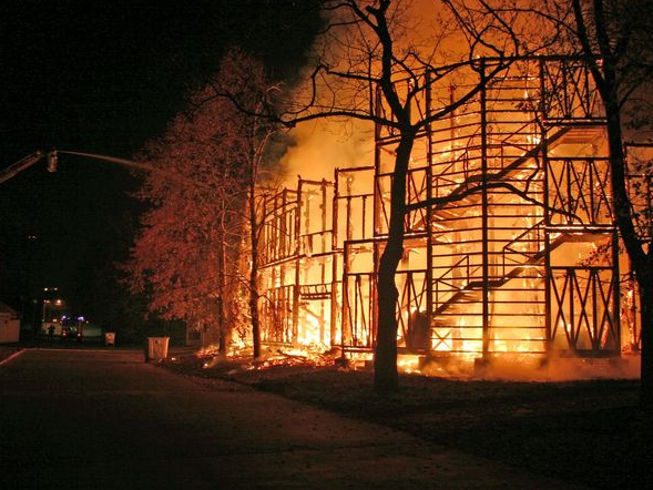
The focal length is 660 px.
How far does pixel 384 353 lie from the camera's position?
1406 cm

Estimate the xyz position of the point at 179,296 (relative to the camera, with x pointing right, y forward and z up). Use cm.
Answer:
(-580, 2603, -203)

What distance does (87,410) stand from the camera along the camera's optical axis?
1244cm

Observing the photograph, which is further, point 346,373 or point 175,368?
point 175,368

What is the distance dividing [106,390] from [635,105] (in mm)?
13342

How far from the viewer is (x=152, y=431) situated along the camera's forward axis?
1006 cm

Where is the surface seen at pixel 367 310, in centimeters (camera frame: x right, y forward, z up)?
(159, 2566, -256)

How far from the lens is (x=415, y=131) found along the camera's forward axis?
1424 centimetres

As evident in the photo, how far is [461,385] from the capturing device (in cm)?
1472

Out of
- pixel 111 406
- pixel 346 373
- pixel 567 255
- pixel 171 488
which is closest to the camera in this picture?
pixel 171 488

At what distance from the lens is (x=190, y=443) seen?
904 centimetres

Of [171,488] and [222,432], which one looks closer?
[171,488]

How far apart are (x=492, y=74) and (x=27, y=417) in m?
10.7

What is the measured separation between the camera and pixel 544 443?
27.7 feet

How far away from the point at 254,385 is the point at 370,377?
11.3 ft

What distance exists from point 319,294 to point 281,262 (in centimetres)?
483

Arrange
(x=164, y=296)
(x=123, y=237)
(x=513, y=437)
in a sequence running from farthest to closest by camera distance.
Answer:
(x=123, y=237) > (x=164, y=296) > (x=513, y=437)

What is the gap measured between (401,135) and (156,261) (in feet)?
50.3

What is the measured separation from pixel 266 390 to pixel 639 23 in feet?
39.7

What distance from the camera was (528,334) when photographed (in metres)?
19.9

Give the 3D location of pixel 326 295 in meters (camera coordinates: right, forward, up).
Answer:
(0.00, 26.29, -2.01)

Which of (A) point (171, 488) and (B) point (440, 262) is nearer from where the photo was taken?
(A) point (171, 488)

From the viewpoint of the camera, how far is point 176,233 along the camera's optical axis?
2655 cm
